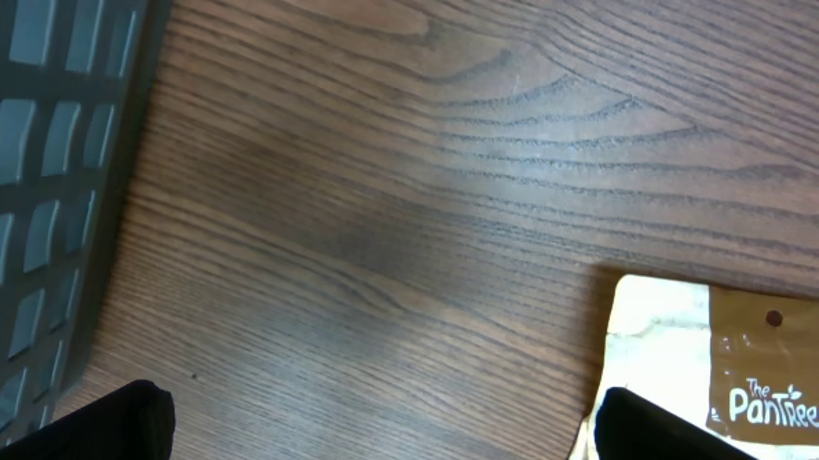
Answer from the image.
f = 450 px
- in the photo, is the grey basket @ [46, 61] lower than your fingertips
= no
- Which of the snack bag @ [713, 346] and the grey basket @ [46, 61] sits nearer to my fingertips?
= grey basket
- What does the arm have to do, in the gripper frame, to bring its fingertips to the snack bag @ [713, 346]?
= right 16.5 cm, down 6.7 cm, forward 10.4 cm
